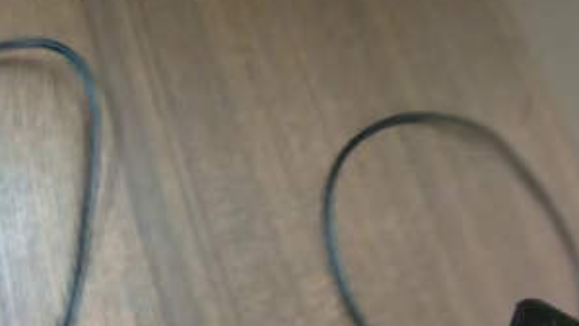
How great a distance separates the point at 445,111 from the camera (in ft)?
1.15

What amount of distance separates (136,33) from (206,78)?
36 mm

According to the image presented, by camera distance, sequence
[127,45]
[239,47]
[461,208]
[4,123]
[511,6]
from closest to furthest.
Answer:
[4,123] → [127,45] → [239,47] → [461,208] → [511,6]

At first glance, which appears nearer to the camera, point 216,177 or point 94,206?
point 94,206

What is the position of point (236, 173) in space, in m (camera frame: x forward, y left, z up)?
(0.268, 0.023, -0.004)

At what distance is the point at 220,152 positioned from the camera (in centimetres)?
26.7

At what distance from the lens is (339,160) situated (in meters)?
0.30

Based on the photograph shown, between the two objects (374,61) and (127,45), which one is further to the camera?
(374,61)

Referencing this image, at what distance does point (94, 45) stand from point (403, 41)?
17.6 cm

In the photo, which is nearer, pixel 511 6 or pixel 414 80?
pixel 414 80

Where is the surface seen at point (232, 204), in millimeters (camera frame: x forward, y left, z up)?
(262, 24, -17)

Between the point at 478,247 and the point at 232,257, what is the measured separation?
0.14 m

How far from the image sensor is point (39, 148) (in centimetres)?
22.6

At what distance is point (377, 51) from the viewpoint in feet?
1.11

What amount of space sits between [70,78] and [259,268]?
10.8cm

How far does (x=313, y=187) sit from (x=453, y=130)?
102mm

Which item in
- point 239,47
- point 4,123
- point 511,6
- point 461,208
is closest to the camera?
point 4,123

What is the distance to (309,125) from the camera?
298mm

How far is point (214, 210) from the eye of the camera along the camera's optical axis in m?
0.26

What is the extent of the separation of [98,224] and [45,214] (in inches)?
0.77

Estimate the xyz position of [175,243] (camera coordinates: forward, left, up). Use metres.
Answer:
(0.244, 0.044, -0.031)

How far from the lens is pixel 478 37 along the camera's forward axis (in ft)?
1.27

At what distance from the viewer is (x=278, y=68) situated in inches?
11.79
